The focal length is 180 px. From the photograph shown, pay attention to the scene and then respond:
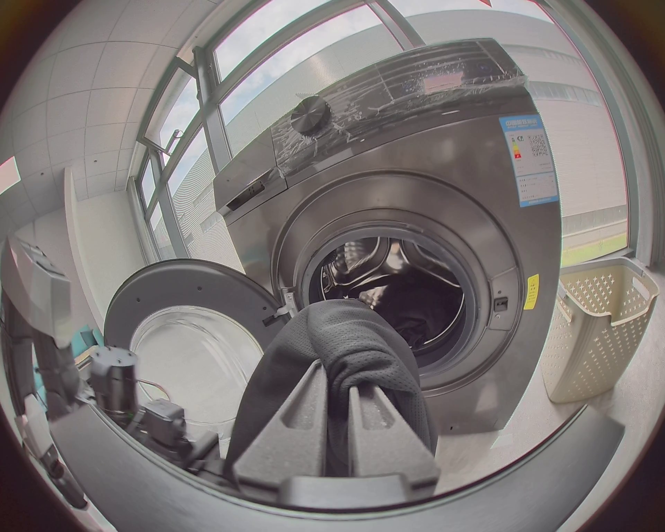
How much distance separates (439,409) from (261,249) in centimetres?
54.1

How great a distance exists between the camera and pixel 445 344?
29.9 cm

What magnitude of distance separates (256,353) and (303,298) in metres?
0.15

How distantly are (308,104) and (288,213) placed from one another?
0.559ft

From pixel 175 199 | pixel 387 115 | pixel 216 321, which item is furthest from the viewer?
pixel 175 199

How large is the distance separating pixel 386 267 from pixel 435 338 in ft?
0.89

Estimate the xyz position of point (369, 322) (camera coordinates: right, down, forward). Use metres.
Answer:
(0.020, 0.032, 0.096)

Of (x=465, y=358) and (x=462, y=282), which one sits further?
(x=465, y=358)

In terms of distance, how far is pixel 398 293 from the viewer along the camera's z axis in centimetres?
53.4

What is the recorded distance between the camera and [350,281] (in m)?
0.64

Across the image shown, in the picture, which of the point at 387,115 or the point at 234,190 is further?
the point at 234,190

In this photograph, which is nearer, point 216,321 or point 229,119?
point 216,321

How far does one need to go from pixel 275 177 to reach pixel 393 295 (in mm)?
469

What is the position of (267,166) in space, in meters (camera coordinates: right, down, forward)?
(-0.106, -0.161, 0.262)

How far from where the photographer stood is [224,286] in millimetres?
298

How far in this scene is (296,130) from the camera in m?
0.21

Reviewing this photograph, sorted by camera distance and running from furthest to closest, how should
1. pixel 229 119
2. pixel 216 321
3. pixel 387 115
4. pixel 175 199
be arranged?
pixel 175 199 → pixel 229 119 → pixel 216 321 → pixel 387 115

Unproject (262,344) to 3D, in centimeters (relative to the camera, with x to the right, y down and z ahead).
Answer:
(-14.2, 16.2, 33.1)

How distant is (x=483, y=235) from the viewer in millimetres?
186

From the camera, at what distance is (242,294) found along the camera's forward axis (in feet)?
1.03

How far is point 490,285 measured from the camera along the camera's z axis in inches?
7.95

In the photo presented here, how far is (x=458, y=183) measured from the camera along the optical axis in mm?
175

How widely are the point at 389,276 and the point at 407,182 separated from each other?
39.6 centimetres
